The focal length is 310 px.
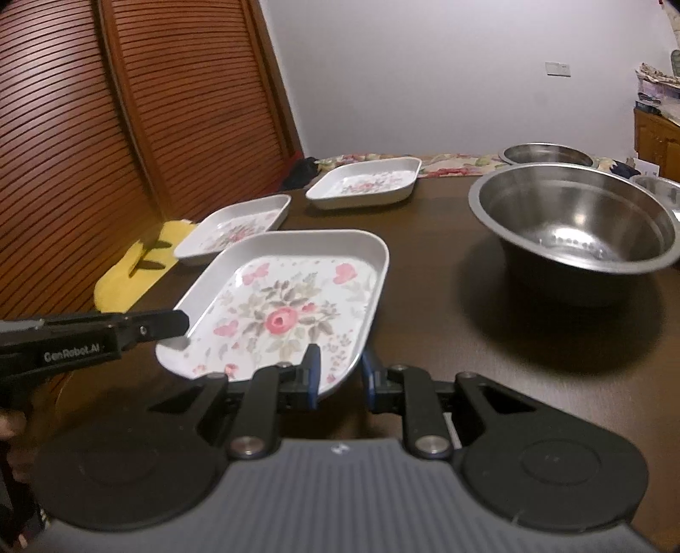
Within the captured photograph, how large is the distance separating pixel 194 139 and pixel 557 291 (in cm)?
102.9

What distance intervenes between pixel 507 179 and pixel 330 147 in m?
2.162

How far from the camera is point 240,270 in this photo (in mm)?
226

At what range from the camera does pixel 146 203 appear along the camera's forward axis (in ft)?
2.468

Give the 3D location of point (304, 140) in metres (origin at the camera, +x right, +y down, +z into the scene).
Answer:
(-0.285, -1.055, 2.212)

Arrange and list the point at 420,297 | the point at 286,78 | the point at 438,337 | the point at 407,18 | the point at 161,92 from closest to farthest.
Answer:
the point at 438,337
the point at 420,297
the point at 161,92
the point at 407,18
the point at 286,78

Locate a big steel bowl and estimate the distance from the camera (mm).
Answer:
(574, 221), 223 mm

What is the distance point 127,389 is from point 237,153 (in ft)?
3.400

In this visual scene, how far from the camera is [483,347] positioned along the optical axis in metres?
0.163

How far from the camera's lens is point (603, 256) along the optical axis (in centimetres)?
19.1

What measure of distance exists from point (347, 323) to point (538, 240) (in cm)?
18.4

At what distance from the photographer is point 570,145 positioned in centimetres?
150.2

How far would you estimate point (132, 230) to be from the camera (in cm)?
71.7

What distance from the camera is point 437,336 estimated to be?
180 mm

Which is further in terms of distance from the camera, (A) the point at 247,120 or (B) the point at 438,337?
(A) the point at 247,120

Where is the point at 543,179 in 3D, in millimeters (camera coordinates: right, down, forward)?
(181, -89, 229)

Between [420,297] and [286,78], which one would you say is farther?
[286,78]

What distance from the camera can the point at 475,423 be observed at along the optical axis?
0.067 m
